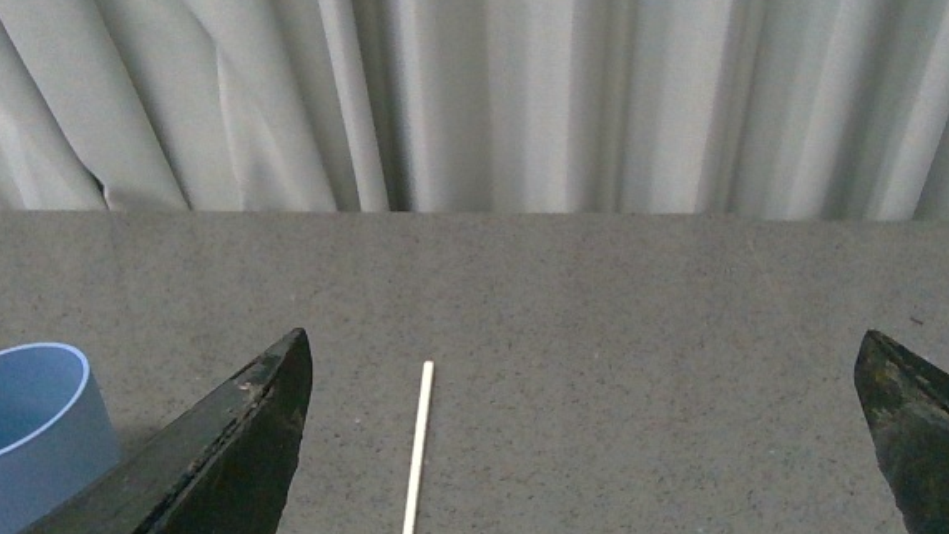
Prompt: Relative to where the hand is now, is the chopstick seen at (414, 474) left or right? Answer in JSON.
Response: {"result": "left"}

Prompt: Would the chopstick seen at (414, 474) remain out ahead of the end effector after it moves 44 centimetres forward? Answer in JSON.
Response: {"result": false}

